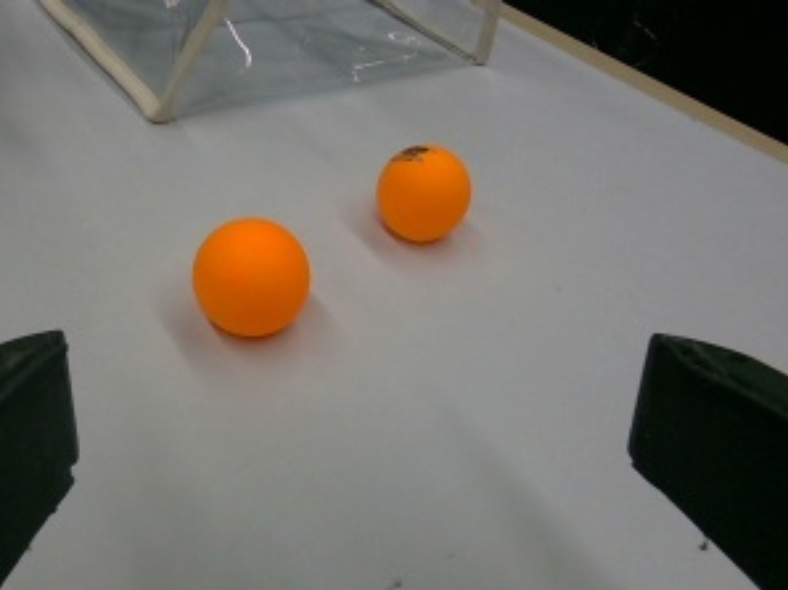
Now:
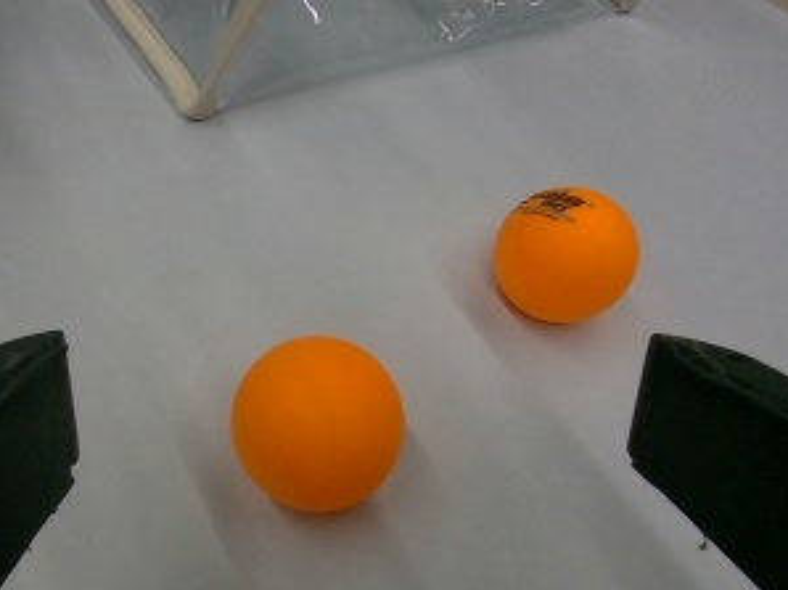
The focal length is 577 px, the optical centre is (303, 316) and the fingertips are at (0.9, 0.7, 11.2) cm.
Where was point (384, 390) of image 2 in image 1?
[296, 248]
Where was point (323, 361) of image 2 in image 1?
[256, 230]
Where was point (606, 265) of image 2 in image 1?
[448, 195]
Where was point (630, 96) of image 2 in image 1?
[483, 116]
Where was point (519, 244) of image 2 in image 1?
[390, 183]
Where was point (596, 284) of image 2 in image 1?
[443, 209]
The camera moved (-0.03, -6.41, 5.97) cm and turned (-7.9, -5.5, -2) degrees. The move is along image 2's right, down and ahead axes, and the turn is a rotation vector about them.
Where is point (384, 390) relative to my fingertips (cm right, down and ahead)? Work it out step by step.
Same point in image 1: (296, 248)
Lens distortion: small
Without the rotation = (296, 248) rotated by (7.9, 5.5, 2) degrees = (356, 166)
Shift in y = 166 - 390 = -224 px
Pixels from centre = 166 - 316 = -150 px
Depth = (focal length * move down - pixels from centre * move ahead) / shift = (577 * (-6.41) - (-150) * 5.97) / (-224) = (-3698.57 - (-895.5)) / (-224) = -2803.07 / (-224) = 12.5 cm
Right of the camera = (x - centre x) * depth / focal length = (384 - 303) * 12.5 / 577 = 1.8 cm
Down from the camera = (y - centre y) * depth / focal length = (390 - 316) * 12.5 / 577 = 1.6 cm
From the fingertips = (right, down, depth) - fingertips = (1.8, 1.6, 12.5) - (0.9, 0.7, 11.2) = (0.9, 0.9, 1.3) cm
Between the fingers? maybe
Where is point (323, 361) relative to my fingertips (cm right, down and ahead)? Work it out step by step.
Same point in image 1: (256, 230)
Lens distortion: small
Without the rotation = (256, 230) rotated by (7.9, 5.5, 2) degrees = (316, 146)
Shift in y = 146 - 361 = -215 px
Pixels from centre = 146 - 316 = -170 px
Depth = (focal length * move down - pixels from centre * move ahead) / shift = (577 * (-6.41) - (-170) * 5.97) / (-215) = (-3698.57 - (-1014.9)) / (-215) = -2683.67 / (-215) = 12.5 cm
Right of the camera = (x - centre x) * depth / focal length = (323 - 303) * 12.5 / 577 = 0.4 cm
Down from the camera = (y - centre y) * depth / focal length = (361 - 316) * 12.5 / 577 = 1.0 cm
From the fingertips = (right, down, depth) - fingertips = (0.4, 1.0, 12.5) - (0.9, 0.7, 11.2) = (-0.5, 0.3, 1.3) cm
Between the fingers? maybe
